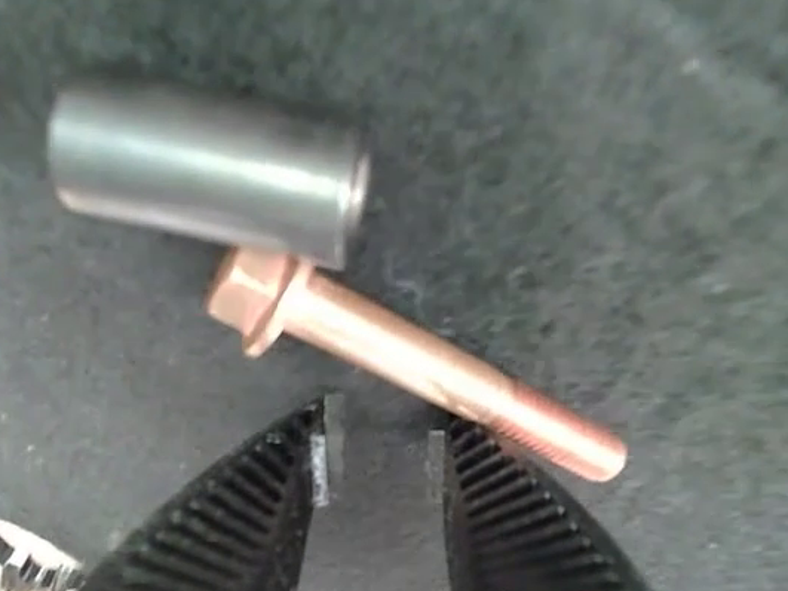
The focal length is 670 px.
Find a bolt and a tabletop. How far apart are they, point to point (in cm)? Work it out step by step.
Bolt: pixel (408, 367), depth ~ 12.0 cm
Tabletop: pixel (705, 204), depth ~ 9.6 cm
Gap in the image plane ~ 4.9 cm
Depth gap = 12.0 - 9.6 = 2.4 cm
Distance = sqrt(gap in the image plane**2 + depth gap**2) = sqrt(4.9**2 + 2.4**2) = 5.5 cm
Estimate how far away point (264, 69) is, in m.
0.10
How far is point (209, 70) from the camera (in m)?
0.10
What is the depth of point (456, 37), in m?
0.09
